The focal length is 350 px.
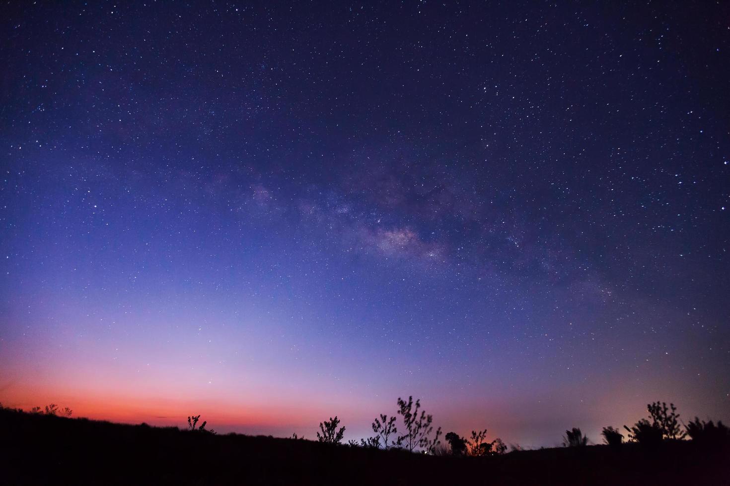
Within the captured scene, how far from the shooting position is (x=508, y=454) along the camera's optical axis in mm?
15648

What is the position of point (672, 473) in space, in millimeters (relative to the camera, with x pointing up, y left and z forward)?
(-6654, -8855, 10156)

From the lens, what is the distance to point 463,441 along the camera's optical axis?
2689 cm

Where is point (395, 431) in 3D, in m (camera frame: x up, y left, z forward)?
(-9.64, -1.53, 18.00)

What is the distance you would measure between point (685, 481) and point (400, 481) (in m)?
7.70

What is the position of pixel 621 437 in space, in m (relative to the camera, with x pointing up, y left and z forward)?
(-7.93, -10.49, 14.40)

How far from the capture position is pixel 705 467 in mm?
10367

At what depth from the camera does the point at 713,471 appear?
32.9ft

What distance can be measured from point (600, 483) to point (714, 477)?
301cm

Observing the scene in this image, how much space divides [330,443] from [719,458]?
42.2ft

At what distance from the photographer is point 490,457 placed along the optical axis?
575 inches

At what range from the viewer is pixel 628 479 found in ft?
33.0

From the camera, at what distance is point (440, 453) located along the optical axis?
632 inches

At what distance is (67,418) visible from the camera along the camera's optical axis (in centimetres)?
1319

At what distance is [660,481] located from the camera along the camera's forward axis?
9.73 m
